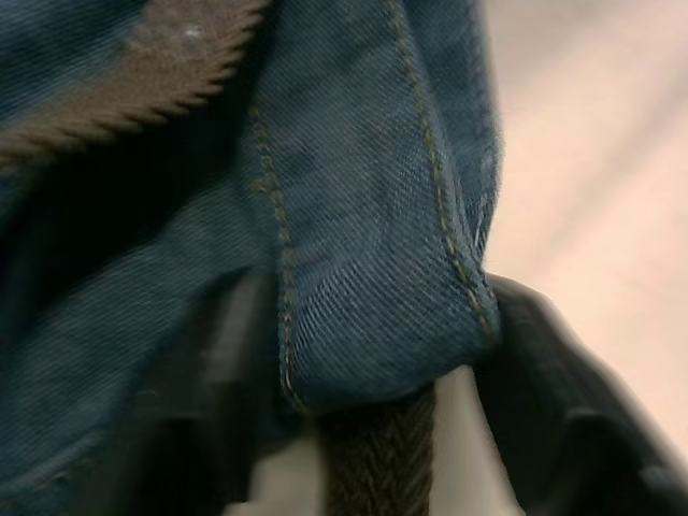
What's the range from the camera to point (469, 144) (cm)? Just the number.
9.3
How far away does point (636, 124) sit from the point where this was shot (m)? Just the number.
0.135
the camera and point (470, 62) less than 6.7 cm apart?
no
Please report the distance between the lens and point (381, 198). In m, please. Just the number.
0.086
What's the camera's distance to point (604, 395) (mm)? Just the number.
62
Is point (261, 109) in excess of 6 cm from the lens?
yes
